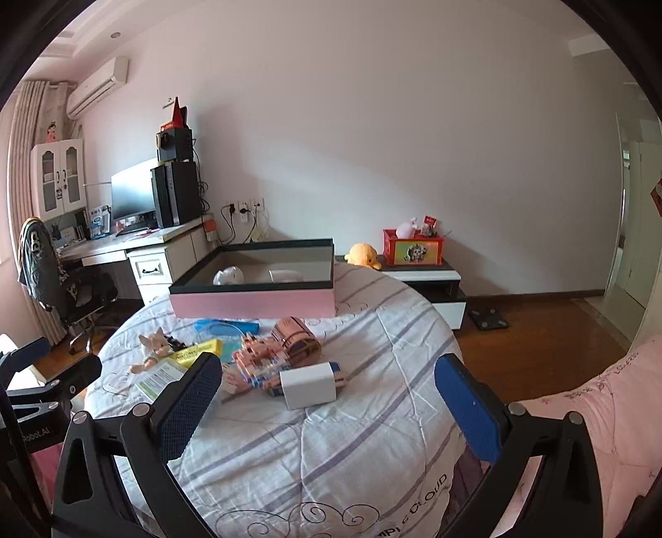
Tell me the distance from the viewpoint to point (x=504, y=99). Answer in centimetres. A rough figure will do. 108
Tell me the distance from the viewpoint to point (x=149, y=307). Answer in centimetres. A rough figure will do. 42
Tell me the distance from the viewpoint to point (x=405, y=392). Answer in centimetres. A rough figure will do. 23
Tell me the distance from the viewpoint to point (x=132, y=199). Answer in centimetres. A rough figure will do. 133
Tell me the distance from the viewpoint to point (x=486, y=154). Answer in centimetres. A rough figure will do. 127
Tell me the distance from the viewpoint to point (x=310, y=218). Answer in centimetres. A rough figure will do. 152
